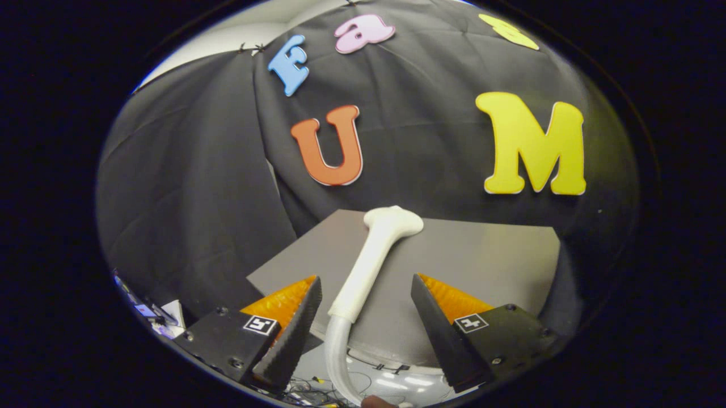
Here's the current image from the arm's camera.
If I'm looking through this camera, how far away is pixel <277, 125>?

57.1 centimetres

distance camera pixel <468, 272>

19.4 centimetres

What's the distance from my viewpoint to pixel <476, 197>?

46.9 centimetres

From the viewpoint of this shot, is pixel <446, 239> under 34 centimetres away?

Yep

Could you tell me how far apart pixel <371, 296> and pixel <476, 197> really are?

44.7 centimetres

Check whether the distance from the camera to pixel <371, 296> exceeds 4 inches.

Yep

